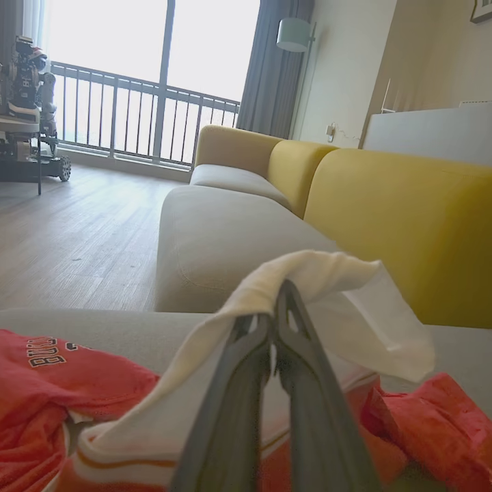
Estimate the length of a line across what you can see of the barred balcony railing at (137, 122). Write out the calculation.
Real size ≈ 71.9 cm
Opposite edges: (130, 156), (146, 80)
Apparent size = sqrt((146 - 130)^2 + (156 - 80)^2) = 78 px
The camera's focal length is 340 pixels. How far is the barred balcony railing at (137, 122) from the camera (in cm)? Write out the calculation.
Depth = focal length * real size / apparent size = 340 * 71.9 / 78 = 313.4 cm
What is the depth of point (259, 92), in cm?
317.1
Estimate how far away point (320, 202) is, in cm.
148.8
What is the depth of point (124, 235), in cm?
166.6
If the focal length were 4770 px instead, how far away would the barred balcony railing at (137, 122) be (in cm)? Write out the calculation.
Depth = focal length * real size / apparent size = 4770 * 71.9 / 78 = 4397.0 cm
